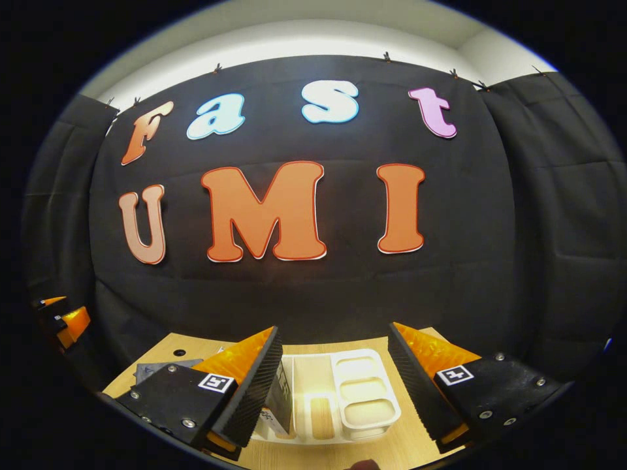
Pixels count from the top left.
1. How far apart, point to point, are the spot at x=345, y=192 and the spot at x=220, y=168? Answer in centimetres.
approx 42.6 cm
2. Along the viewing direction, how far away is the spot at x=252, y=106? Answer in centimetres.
About 63.7 cm.
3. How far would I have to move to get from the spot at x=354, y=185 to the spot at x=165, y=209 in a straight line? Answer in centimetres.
I'd say 69.7 cm.
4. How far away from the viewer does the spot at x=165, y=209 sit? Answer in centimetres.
The spot at x=165, y=209 sits about 65.3 cm away.
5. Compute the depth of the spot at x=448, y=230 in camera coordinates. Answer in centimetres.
Close to 60.5 cm.
